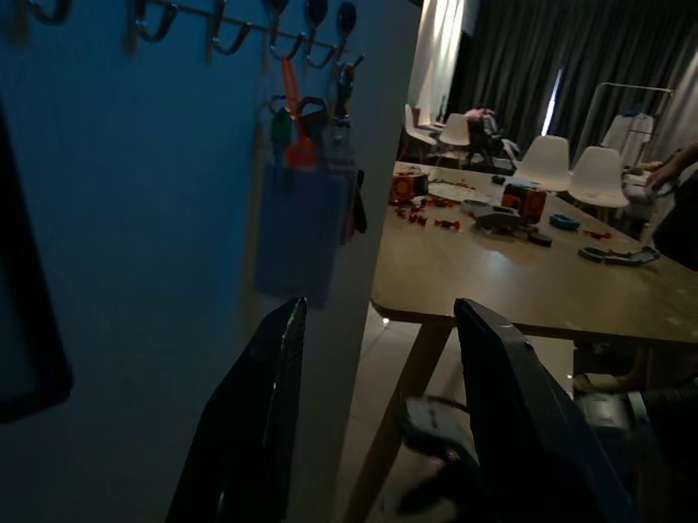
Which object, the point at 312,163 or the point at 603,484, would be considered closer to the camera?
the point at 603,484

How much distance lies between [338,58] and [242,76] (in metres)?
0.11

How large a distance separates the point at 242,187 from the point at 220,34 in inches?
3.41

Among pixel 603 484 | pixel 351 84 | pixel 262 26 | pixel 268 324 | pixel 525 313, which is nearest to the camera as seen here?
pixel 603 484

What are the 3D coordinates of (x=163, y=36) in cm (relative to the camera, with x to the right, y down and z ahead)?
(-7.7, -9.4, 17.9)

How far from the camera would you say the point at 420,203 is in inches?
42.17

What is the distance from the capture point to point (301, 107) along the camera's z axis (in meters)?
0.29

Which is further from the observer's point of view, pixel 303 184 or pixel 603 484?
pixel 303 184

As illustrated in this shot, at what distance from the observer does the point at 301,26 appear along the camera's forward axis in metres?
0.27

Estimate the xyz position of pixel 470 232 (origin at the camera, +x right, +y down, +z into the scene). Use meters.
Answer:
(0.263, -0.064, 0.945)

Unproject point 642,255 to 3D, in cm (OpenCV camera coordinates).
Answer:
(65.3, -1.5, 95.8)

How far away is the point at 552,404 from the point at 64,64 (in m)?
0.18

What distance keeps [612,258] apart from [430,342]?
518 mm

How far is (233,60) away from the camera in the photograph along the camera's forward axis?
0.22 metres

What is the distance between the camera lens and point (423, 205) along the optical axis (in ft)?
3.49

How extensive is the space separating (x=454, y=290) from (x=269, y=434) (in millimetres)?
614

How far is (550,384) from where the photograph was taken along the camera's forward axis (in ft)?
0.25

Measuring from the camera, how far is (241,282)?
0.967 ft

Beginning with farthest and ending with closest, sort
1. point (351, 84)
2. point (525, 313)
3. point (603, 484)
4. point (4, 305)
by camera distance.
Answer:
1. point (525, 313)
2. point (351, 84)
3. point (4, 305)
4. point (603, 484)

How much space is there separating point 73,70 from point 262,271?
0.594ft

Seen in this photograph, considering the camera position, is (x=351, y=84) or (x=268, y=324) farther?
(x=351, y=84)

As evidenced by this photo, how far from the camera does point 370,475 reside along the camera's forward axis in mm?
812

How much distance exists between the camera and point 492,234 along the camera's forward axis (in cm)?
95.5
